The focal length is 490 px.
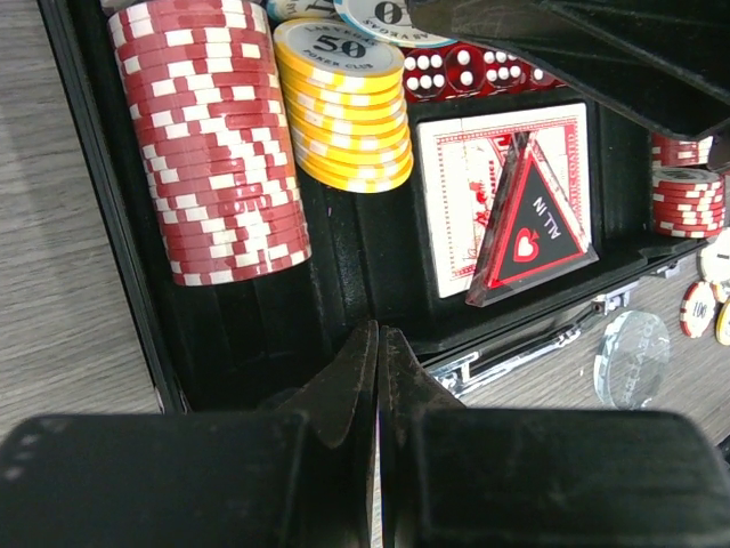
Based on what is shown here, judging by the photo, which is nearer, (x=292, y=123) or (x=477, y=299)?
(x=292, y=123)

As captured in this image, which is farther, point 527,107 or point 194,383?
point 527,107

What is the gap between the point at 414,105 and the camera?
0.17 meters

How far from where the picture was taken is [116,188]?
0.12m

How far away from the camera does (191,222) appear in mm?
125

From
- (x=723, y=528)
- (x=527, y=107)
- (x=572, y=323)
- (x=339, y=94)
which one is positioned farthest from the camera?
(x=572, y=323)

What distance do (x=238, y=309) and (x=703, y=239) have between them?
24.6 centimetres

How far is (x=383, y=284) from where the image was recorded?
189 millimetres

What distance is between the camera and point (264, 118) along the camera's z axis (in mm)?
126

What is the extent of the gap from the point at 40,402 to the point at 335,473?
0.14m

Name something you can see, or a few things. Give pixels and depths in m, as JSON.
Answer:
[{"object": "red card deck", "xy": [472, 171], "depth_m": 0.187}]

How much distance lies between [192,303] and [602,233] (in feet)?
0.68

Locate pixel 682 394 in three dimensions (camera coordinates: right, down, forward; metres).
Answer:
(0.227, 0.086, 0.341)

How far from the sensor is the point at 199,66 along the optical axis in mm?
116

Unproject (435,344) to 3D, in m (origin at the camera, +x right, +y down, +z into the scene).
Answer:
(0.024, 0.024, 0.169)

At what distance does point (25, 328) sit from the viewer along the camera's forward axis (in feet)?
0.48

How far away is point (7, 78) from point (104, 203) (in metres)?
0.05

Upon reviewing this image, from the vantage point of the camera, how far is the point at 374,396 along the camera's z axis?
90mm
